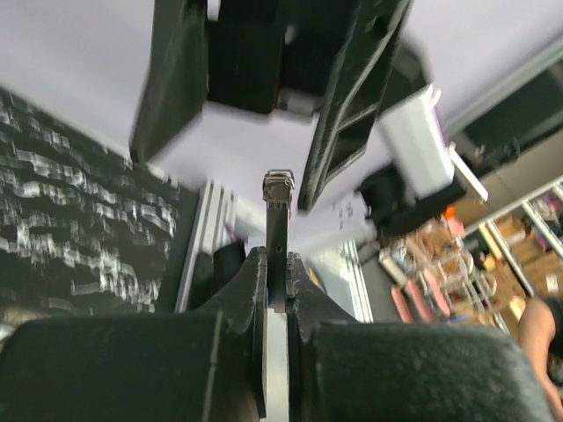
1. Out of the surface at (34, 220) and the surface at (496, 77), which is closer in?
The surface at (34, 220).
2. What is the distance between the camera and the surface at (194, 65)?
169 millimeters.
3. does the surface at (382, 283) sit closer to the lens than the surface at (230, 294) does
Yes or no?
No.
4. Tell me the distance from the viewpoint to the surface at (462, 280).
2963 millimeters.
